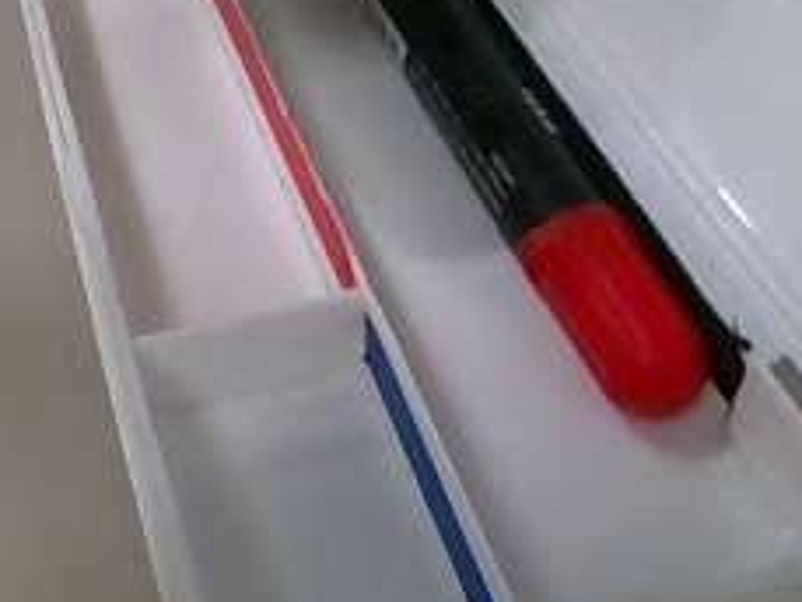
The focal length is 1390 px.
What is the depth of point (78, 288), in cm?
23.7
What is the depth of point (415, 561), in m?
0.188
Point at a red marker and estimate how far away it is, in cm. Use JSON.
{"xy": [614, 302], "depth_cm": 20.6}
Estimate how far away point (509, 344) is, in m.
0.218
